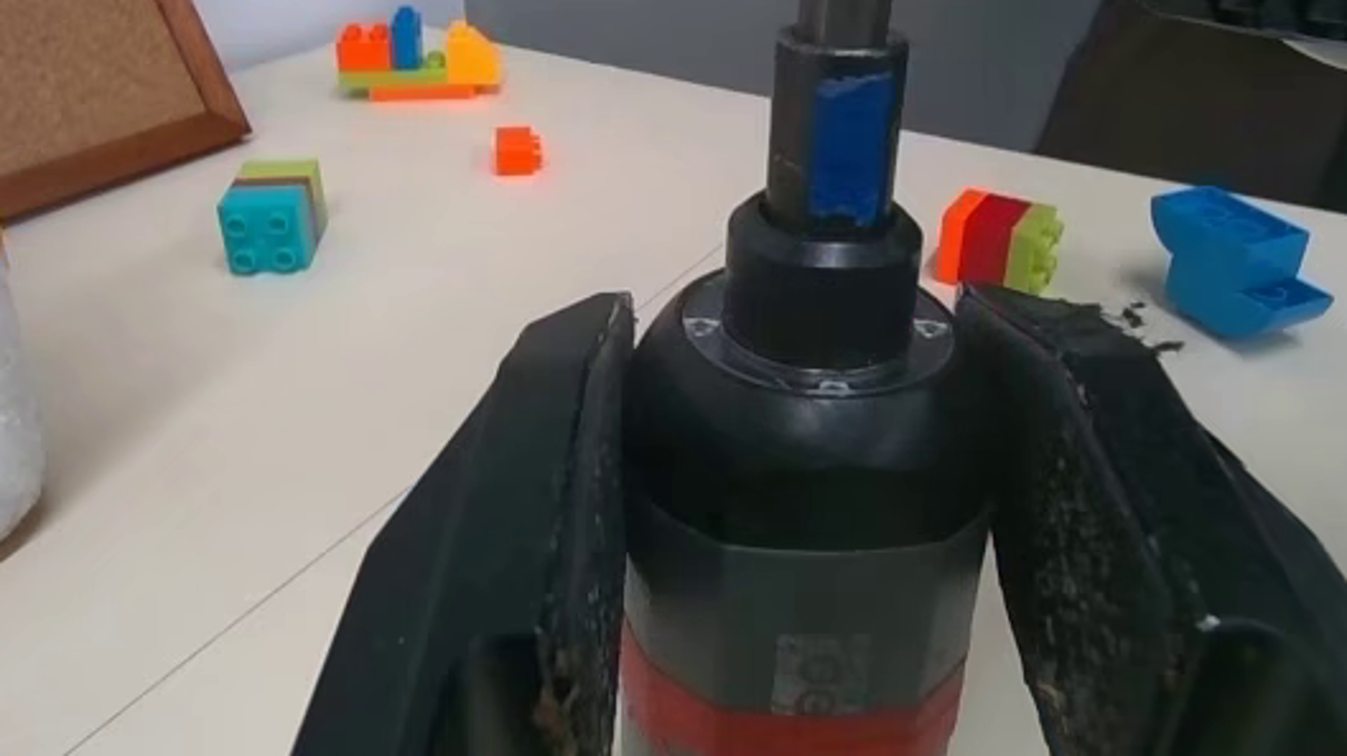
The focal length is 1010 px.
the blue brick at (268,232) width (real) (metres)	0.034
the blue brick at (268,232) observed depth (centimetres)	40.8
